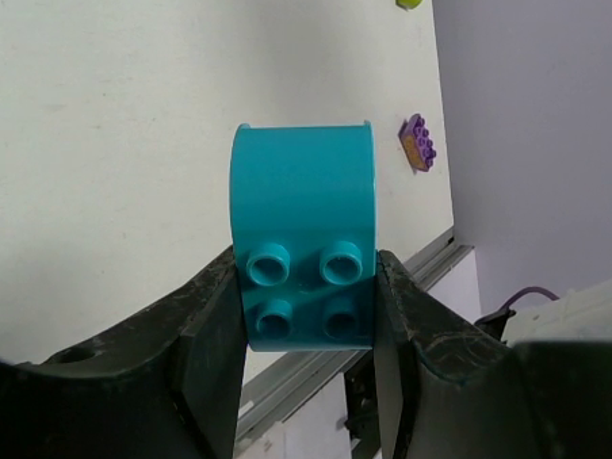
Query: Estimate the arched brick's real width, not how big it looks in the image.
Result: 3.2 cm or so.
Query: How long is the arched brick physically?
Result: Roughly 5.5 cm.
